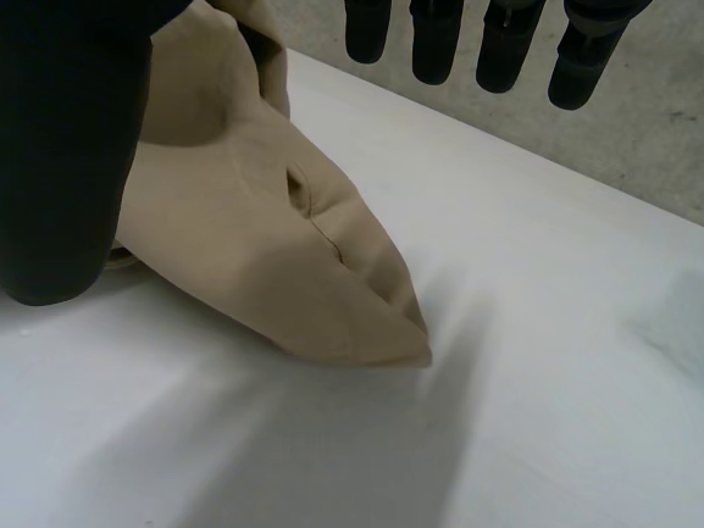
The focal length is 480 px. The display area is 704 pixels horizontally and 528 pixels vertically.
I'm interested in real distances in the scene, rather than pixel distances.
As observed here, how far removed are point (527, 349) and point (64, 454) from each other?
0.221 meters

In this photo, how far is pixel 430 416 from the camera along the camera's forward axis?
206 millimetres

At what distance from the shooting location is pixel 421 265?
1.017ft

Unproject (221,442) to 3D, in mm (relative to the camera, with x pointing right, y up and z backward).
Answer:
(-45, -62, -167)

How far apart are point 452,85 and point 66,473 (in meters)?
0.653

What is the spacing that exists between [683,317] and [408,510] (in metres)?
0.298

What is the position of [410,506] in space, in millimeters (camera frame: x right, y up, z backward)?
(20, -85, -169)

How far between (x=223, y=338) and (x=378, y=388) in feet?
0.230

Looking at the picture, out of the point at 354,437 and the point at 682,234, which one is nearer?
the point at 354,437

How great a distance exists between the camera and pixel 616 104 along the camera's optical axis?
59.4 centimetres

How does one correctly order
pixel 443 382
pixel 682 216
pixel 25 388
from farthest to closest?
1. pixel 682 216
2. pixel 443 382
3. pixel 25 388

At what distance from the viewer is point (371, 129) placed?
20.50 inches

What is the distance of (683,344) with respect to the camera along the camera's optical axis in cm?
32.2

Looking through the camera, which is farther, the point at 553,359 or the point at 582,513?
the point at 553,359

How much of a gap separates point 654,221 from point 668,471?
1.365ft

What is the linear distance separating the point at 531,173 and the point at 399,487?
1.557 ft

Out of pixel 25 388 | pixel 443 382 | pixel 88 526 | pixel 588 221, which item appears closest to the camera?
pixel 88 526

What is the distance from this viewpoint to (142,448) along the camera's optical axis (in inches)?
6.14

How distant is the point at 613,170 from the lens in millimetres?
626

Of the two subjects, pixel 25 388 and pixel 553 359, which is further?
pixel 553 359

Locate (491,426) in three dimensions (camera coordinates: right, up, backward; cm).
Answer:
(6.1, -7.1, -21.1)

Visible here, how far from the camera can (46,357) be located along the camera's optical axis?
17.2cm

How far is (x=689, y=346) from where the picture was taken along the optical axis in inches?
12.67
